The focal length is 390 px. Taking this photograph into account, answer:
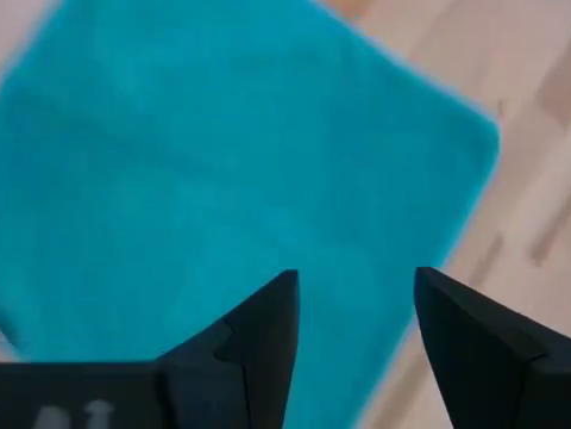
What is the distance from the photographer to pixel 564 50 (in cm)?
28.2

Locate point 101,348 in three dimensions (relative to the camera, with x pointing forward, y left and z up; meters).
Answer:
(0.243, 0.111, -0.082)

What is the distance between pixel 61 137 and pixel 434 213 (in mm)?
246

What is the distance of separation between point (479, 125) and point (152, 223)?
0.238m

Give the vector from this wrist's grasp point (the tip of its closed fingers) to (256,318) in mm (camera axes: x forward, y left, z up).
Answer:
(-34, 25, 0)

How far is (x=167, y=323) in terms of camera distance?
0.812ft

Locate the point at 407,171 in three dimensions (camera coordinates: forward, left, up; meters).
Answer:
(0.267, -0.087, 0.031)

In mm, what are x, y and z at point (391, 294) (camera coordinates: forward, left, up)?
(266, -75, -57)

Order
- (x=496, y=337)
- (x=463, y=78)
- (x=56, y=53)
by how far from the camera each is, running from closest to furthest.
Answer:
(x=496, y=337) → (x=56, y=53) → (x=463, y=78)

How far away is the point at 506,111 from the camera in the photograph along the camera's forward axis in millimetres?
276

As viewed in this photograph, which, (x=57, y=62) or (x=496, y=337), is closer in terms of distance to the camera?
(x=496, y=337)

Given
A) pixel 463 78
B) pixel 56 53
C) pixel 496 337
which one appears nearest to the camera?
pixel 496 337

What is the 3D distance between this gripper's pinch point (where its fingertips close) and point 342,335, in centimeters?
16.6

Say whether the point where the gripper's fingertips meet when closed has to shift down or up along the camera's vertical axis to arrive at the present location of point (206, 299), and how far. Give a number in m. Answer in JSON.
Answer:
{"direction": "down", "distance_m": 0.034}

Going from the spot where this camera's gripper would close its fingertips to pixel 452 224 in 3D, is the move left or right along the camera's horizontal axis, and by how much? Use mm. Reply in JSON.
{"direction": "right", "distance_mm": 102}

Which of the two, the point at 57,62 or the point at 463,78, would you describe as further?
the point at 463,78

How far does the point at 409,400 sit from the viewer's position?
26.9 cm

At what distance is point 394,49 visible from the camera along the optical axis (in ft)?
0.870

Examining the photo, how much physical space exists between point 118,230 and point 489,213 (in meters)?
0.256

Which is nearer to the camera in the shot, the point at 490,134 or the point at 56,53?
the point at 56,53

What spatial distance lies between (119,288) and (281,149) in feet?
0.436

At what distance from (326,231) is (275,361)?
0.617 ft

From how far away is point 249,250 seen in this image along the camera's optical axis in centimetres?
25.2

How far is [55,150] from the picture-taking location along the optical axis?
0.784 feet

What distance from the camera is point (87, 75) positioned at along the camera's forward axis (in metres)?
0.241

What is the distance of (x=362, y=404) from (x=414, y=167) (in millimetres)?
171

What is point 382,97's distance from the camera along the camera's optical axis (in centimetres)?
26.4
